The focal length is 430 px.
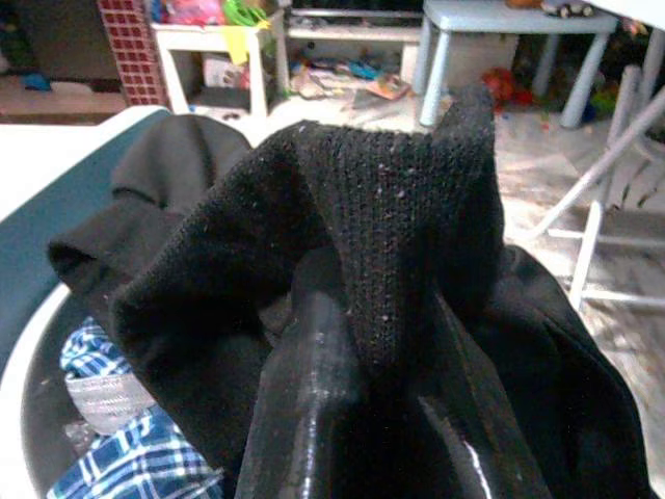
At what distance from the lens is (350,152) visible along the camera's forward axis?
0.055 metres

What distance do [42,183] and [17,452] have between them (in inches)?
6.77

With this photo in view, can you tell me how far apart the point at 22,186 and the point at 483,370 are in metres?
0.323

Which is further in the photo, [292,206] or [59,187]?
[59,187]

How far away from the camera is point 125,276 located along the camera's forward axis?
228 mm

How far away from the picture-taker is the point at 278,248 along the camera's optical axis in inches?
3.75

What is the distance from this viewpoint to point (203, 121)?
311 millimetres

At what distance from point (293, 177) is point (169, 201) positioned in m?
0.204

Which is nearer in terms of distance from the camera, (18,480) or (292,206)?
(292,206)

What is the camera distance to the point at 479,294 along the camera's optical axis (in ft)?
0.326

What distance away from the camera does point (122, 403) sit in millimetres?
222

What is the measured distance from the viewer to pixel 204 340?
111mm

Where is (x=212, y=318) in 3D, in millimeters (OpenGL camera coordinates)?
(-32, -17, -108)

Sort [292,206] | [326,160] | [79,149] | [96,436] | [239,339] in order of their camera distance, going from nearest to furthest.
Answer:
[326,160] < [292,206] < [239,339] < [96,436] < [79,149]

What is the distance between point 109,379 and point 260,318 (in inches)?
6.47

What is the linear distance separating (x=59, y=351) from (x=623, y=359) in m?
1.054

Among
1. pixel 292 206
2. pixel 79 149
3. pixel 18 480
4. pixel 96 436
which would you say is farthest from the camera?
pixel 79 149

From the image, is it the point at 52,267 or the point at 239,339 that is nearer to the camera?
the point at 239,339

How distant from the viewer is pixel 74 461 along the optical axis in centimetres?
21.9

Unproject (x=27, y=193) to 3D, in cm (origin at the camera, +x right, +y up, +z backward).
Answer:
(-20.3, 3.9, -27.0)

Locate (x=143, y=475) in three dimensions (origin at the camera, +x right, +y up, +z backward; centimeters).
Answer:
(-7.0, -8.2, -15.1)

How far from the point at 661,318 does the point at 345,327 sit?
123.0cm

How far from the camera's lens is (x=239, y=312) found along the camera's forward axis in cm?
10.9
